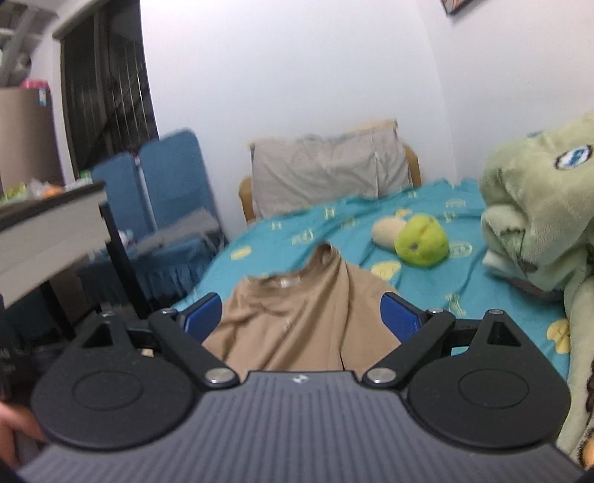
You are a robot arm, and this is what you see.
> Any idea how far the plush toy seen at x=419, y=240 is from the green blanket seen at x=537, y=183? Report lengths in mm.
Roughly 302 mm
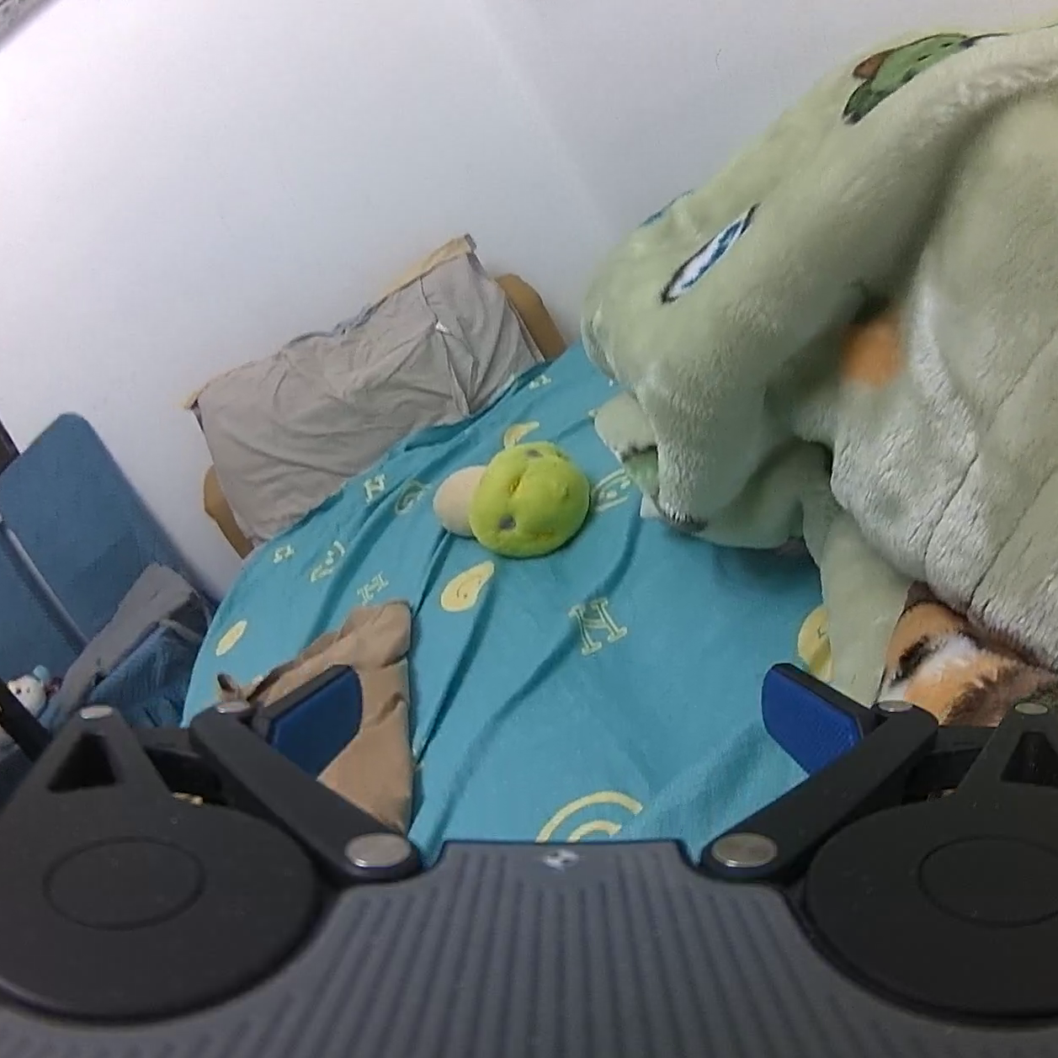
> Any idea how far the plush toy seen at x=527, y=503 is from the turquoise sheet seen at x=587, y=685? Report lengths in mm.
Roughly 220 mm
